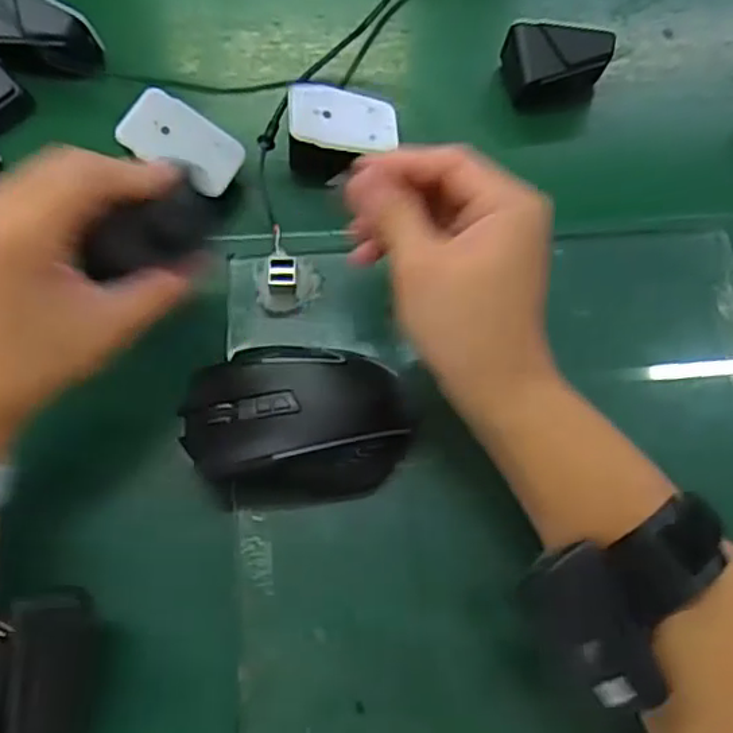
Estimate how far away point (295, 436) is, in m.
0.371
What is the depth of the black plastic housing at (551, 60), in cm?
50.4
